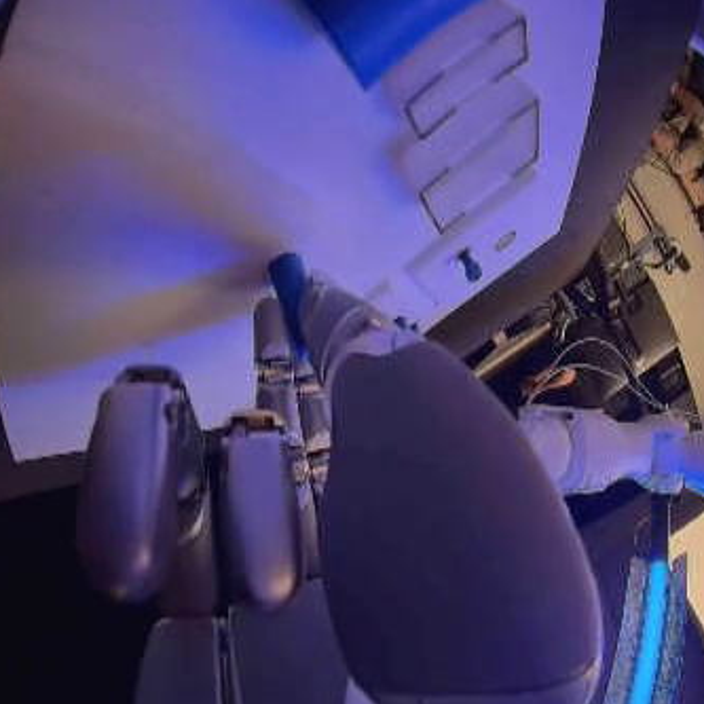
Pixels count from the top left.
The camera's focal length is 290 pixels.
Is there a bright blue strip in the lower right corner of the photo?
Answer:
Yes, there is a bright blue strip there.
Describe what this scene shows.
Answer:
A jointed grey robot hand reaches over a pale surface, with a small blue item at its fingertips. The surface has some outlined shapes on it and other blue items, all under bluish-purple light. Cluttered equipment and cables are visible in the background on the right.
In this photo, does the peg at pixel (286, 282) lie less than 7 cm from the point the shot was taken from?
Answer:
no
Depth estimate for the point at (430, 94), please. Answer in centimeters. Digits only.
Answer:
9.0
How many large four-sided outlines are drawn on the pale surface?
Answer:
Two.
When you look at this picture and think about how far things are from the camera, which would you say is nearer, the point at (455, 191) or the point at (366, 263)?
Answer:
point at (455, 191)
